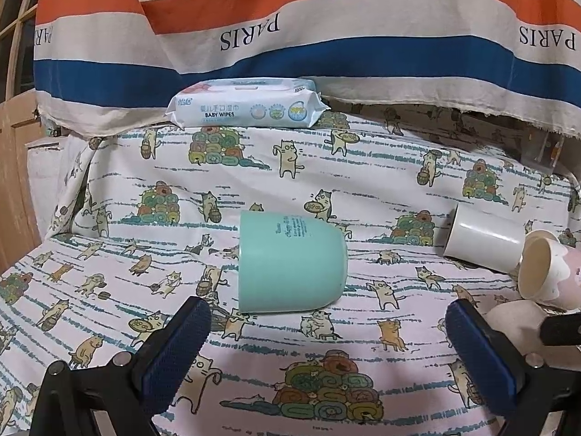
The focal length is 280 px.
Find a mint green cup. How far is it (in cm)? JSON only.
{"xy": [293, 260], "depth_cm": 21.5}
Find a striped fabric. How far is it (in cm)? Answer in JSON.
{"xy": [465, 12], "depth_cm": 27.9}
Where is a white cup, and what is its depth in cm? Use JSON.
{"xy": [485, 240], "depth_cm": 33.9}
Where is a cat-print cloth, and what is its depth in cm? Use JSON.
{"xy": [346, 402], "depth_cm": 16.7}
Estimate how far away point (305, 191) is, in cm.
38.2
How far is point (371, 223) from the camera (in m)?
0.412
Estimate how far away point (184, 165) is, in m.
0.343
